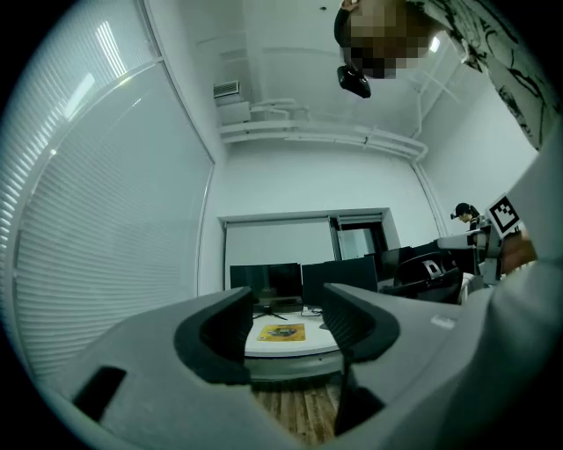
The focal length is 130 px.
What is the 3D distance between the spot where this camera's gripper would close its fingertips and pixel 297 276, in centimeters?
102.1

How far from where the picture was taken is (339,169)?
1692 millimetres

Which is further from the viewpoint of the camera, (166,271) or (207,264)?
(207,264)

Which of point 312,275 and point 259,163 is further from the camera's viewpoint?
point 259,163

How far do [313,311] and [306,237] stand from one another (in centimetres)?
77.6

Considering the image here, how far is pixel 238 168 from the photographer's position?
65.86 inches

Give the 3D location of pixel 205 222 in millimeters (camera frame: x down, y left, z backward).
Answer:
(-11, 768, -1168)

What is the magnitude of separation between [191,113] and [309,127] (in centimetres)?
129.8

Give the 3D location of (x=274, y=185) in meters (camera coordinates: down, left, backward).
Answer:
(-0.475, 0.124, -1.573)

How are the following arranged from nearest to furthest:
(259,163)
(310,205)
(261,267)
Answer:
(261,267) → (310,205) → (259,163)

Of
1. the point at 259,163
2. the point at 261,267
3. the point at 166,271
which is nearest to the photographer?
the point at 166,271

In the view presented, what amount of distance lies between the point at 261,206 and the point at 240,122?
3.940 ft

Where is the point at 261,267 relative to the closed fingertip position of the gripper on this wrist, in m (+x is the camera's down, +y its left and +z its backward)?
(0.314, 0.204, -0.960)

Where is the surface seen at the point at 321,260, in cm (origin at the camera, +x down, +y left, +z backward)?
(40.9, -40.4, -141.7)

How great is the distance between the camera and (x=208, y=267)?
1.132 metres

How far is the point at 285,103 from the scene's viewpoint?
142.2cm

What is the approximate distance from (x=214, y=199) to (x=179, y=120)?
83.9 cm

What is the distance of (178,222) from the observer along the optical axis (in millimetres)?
826

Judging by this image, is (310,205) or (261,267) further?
(310,205)

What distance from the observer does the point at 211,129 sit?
1202 millimetres

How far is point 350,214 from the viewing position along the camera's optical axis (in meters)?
1.587

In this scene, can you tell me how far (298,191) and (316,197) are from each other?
0.220m

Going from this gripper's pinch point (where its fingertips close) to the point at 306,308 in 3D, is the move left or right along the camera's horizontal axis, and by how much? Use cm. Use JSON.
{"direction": "right", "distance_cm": 18.6}

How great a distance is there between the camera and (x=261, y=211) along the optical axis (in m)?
1.442

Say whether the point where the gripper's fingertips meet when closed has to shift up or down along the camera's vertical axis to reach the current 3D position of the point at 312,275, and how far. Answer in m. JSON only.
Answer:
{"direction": "down", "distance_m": 0.320}

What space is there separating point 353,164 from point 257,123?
1428 mm

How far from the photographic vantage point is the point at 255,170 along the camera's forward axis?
1.654 m
